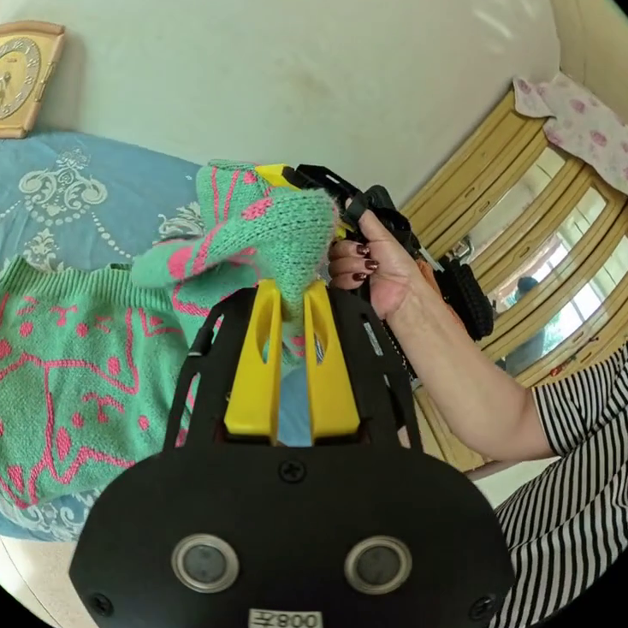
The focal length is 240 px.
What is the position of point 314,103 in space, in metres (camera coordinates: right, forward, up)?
(0.024, 0.789, 0.900)

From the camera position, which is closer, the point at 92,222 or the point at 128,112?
the point at 92,222

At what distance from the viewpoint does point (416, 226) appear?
1639 millimetres

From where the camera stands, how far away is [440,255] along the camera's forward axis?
1.54m

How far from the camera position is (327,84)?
0.72m

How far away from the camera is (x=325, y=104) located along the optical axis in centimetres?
80.9

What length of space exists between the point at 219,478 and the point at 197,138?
3.504 ft

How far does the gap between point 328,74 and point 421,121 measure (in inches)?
28.59

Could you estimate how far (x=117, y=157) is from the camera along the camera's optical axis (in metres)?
0.50

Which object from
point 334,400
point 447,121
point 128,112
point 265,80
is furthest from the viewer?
point 447,121

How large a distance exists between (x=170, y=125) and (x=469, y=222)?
1788 millimetres

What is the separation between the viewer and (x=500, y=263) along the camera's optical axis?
4.286 feet

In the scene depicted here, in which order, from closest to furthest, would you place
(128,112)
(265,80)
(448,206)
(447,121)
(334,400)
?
(334,400), (128,112), (265,80), (447,121), (448,206)

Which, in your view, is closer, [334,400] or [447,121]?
[334,400]

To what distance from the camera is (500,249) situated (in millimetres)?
1293

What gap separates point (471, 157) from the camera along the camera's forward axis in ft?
4.21

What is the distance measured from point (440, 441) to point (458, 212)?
67.39 inches

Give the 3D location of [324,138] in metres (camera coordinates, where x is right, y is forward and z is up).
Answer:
(0.070, 0.971, 0.847)

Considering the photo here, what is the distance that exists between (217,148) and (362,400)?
108.3cm

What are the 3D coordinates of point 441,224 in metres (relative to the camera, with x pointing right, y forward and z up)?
(0.928, 1.525, 0.616)

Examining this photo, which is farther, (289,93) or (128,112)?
(289,93)

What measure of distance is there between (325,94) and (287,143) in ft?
0.95

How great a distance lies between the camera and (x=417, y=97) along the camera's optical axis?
90.7 centimetres
